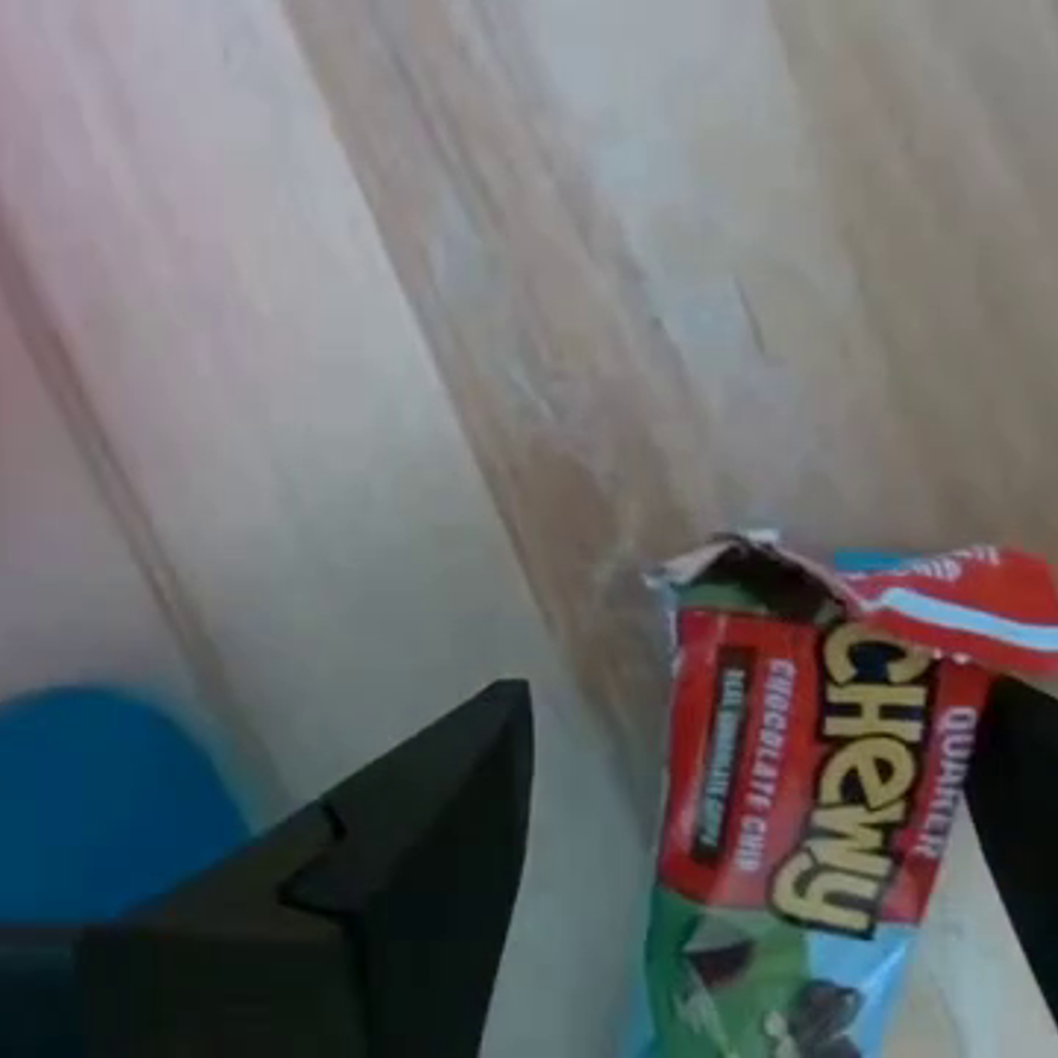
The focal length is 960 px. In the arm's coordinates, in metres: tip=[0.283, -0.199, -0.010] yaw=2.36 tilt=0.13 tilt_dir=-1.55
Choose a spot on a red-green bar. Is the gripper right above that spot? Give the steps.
Red-green bar: at (809, 824)
Spot straight below the gripper: (742, 704)
Error right in the picture ≈ 0.006 m
Error up in the picture ≈ 0.000 m
Picture right, in the arm's axes = (cos(yaw), sin(yaw)) = (cos(2.36), sin(2.36)) = (-0.710, 0.704)
Picture up, in the arm's axes = (-sin(yaw), cos(yaw)) = (-0.704, -0.710)
Move = error right * picture right + error up * picture up = 0.006 * (-0.710, 0.704) + 0.000 * (-0.704, -0.710) = (-0.004, 0.004) m
New position = tip + move = (0.283, -0.199) + (-0.004, 0.004) = (0.279, -0.195) m
Length of the move = sqrt((-0.004)^2 + 0.004^2) = 0.006 m
Lined up (within 0.02 m)? 0.006 < 0.02, so yes
